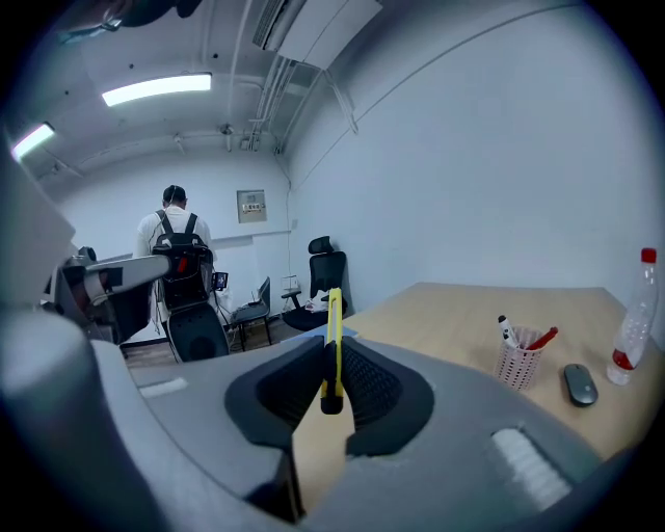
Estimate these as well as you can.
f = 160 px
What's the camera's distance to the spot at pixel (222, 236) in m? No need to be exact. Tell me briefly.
2.0m, roughly.
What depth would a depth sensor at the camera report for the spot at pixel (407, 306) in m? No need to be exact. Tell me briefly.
About 0.6m.
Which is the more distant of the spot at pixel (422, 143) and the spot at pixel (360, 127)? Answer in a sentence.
I think the spot at pixel (360, 127).
